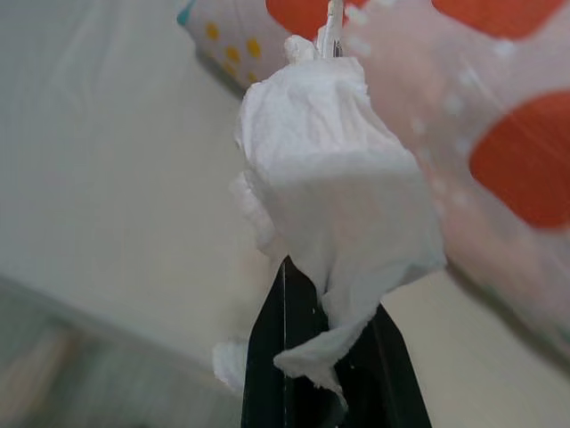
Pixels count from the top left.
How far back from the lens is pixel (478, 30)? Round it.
about 20 centimetres
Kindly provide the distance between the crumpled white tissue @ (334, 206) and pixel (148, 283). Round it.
about 30 centimetres
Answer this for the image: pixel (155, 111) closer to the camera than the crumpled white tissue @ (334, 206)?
no
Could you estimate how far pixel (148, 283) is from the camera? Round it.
about 33 centimetres
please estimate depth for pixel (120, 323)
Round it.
about 35 centimetres
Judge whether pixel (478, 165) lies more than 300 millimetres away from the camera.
no
